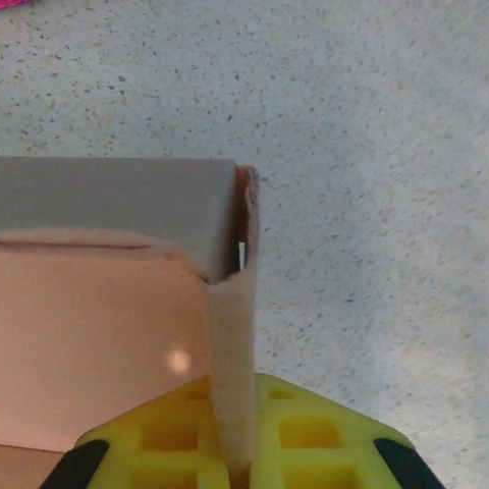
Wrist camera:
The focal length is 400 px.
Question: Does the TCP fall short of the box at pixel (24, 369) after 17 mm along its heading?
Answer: yes

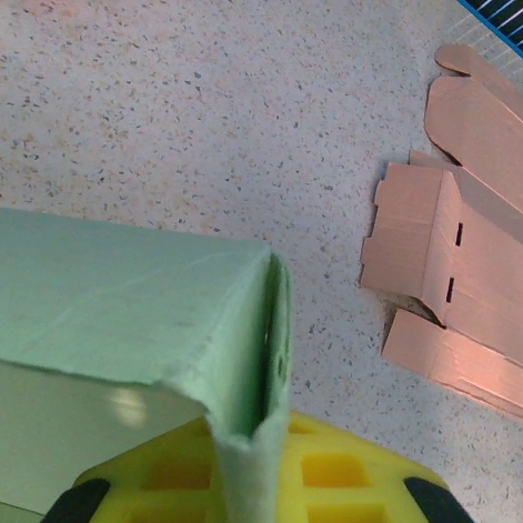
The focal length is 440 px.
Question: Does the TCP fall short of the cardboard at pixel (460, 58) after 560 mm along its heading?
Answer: no

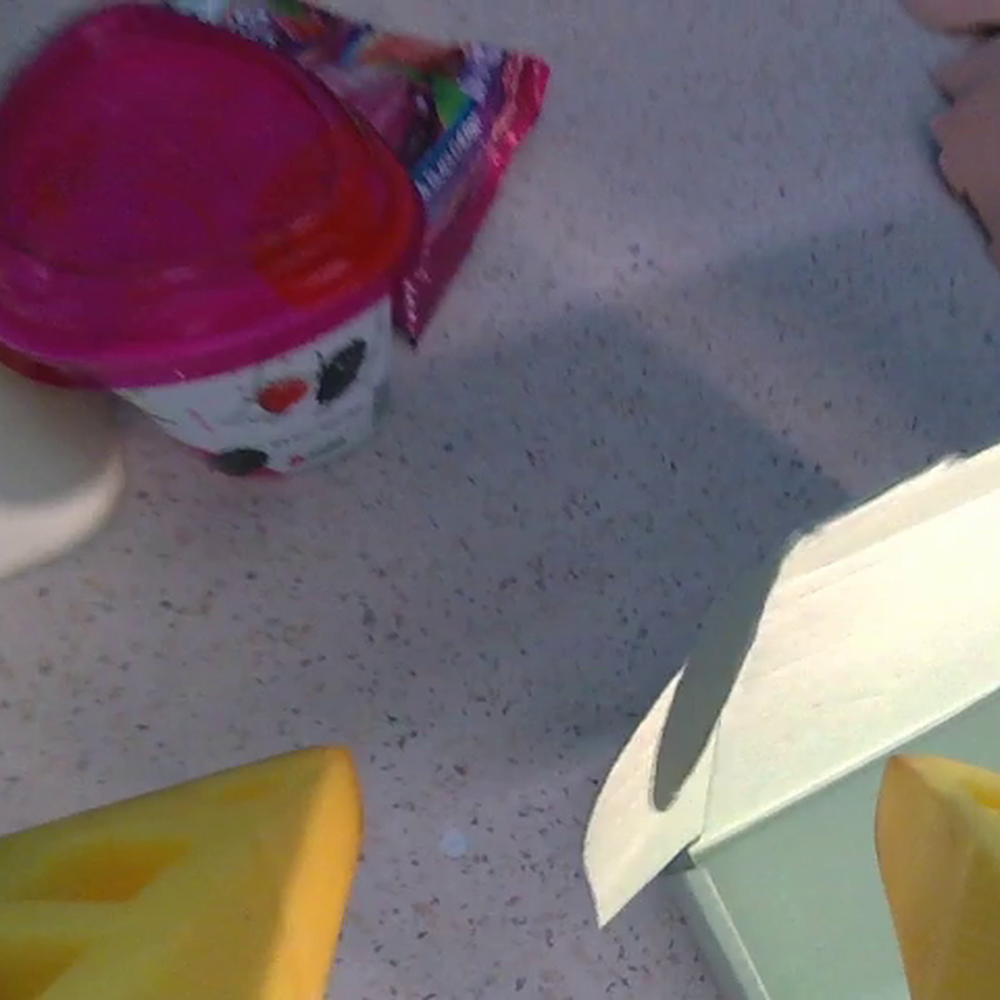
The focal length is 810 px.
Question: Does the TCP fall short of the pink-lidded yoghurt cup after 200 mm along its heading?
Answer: no

